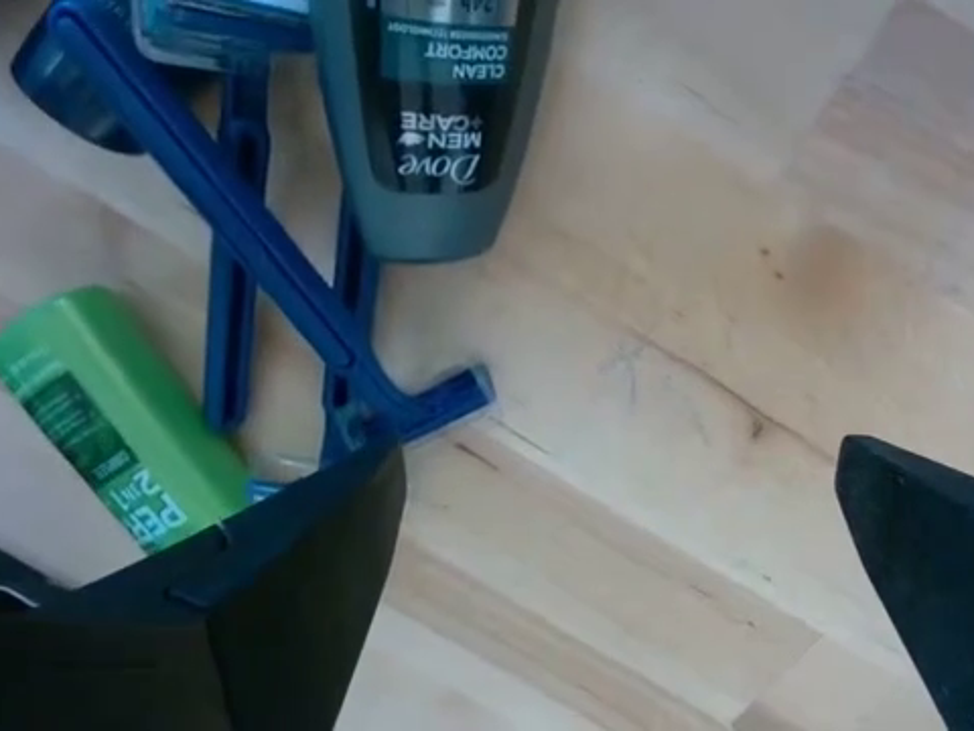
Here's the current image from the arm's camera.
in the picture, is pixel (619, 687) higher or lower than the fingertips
lower
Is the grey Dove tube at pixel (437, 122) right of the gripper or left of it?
left
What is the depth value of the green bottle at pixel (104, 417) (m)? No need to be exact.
0.17
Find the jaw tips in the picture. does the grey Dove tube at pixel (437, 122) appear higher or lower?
higher
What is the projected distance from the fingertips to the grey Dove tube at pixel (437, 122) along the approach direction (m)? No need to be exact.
0.03
